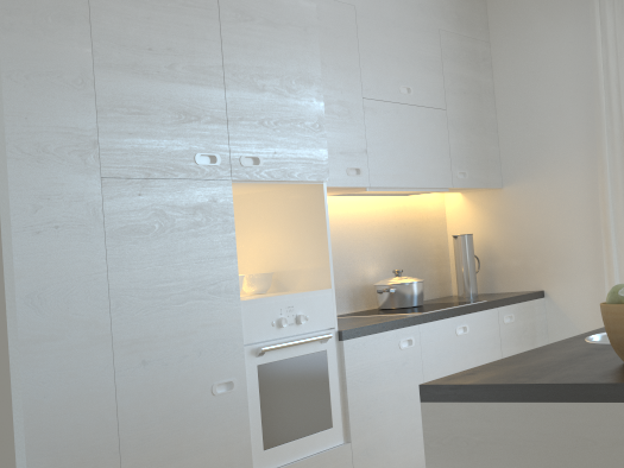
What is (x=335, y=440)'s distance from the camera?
4.18 m

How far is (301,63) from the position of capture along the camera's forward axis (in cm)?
416

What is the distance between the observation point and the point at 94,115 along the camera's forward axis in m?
3.28

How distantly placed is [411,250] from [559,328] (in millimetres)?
936

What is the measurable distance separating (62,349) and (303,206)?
56.5 inches

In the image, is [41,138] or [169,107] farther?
[169,107]

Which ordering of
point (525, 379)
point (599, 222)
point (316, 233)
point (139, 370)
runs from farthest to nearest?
point (599, 222), point (316, 233), point (139, 370), point (525, 379)

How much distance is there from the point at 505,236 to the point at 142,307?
3.08 meters

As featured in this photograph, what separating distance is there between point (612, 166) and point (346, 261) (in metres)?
1.54

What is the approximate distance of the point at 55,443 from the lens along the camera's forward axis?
3.08 m

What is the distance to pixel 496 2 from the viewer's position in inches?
235

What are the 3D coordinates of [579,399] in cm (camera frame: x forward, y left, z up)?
(215, -55, -34)

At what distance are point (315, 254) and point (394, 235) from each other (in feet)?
4.95

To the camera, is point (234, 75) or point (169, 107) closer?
point (169, 107)

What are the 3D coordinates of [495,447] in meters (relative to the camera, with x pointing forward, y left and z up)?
(2.27, -0.40, -0.46)

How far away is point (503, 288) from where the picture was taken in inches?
236

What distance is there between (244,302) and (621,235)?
255 centimetres

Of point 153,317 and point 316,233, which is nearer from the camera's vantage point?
point 153,317

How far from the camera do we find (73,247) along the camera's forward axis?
3.18m

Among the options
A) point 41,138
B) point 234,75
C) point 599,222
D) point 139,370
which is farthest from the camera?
point 599,222

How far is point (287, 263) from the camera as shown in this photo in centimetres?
437

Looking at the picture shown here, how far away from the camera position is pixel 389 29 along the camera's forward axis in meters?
5.10

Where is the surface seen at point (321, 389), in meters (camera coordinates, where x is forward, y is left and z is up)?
(4.14, -0.04, -0.60)
